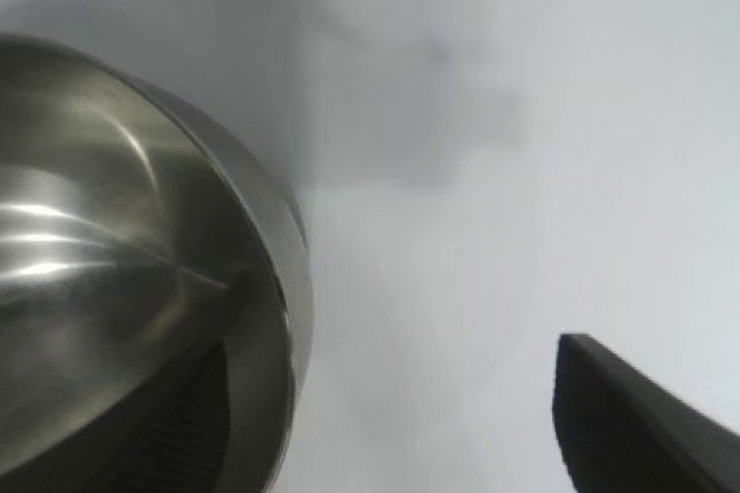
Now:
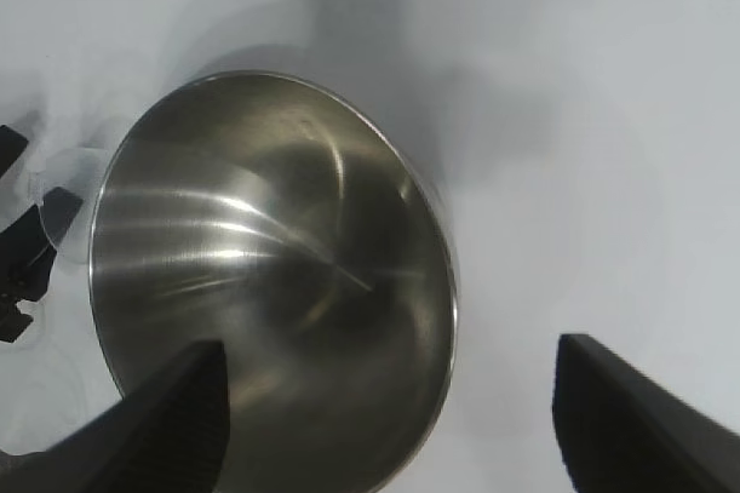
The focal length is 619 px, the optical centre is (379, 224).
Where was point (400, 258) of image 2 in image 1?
[250, 251]
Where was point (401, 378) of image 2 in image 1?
[261, 388]
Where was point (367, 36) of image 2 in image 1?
out of view
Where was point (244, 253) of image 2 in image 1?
[65, 265]
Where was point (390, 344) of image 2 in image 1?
[249, 349]
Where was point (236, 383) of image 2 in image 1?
[71, 416]
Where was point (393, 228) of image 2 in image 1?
[238, 218]
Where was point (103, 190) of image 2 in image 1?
out of view
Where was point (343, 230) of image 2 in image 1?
[182, 225]
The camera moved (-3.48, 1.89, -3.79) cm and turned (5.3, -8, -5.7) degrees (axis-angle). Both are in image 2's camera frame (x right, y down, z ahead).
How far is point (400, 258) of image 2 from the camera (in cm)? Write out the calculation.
In image 1: (250, 251)
Lens distortion: small
Without the rotation = (250, 251) rotated by (-5.3, 8, 5.7) degrees = (333, 299)
Disparity in x = 333 − 400 = -67 px
Pixels from centre = 333 − 379 = -46 px
Depth = (focal length × move right − pixels from centre × move ahead) / disparity = (619 × (-3.48) − (-46) × (-3.79)) / (-67) = (-2154.12 − 174.34) / (-67) = -2328.46 / (-67) = 34.8 cm
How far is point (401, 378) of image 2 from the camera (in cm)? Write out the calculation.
In image 1: (261, 388)
Lens distortion: small
Without the rotation = (261, 388) rotated by (-5.3, 8, 5.7) degrees = (328, 439)
Disparity in x = 328 − 401 = -73 px
Pixels from centre = 328 − 379 = -51 px
Depth = (focal length × move right − pixels from centre × move ahead) / disparity = (619 × (-3.48) − (-51) × (-3.79)) / (-73) = (-2154.12 − 193.29) / (-73) = -2347.41 / (-73) = 32.2 cm
